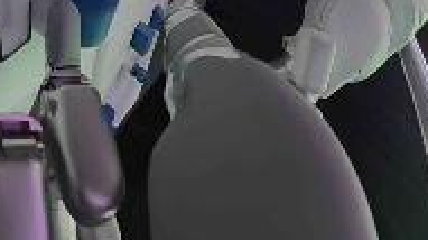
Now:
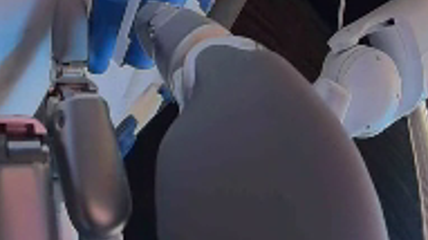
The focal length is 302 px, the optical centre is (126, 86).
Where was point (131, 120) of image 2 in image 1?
[105, 109]
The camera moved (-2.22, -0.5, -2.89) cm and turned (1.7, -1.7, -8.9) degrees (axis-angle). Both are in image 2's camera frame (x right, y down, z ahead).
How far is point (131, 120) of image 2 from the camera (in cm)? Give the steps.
In image 1: (105, 109)
Lens distortion: too large to triangulate
Depth by eye: about 35.9 cm
